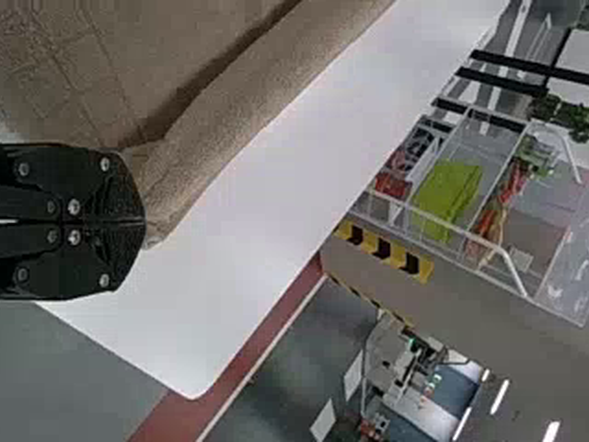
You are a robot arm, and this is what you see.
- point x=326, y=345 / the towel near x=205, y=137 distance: 14.9 ft.
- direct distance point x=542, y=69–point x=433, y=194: 3.1 ft.
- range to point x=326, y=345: 15.1 ft.
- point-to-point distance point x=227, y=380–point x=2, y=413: 5.1 ft.
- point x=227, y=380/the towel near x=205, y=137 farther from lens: Point x=227, y=380.
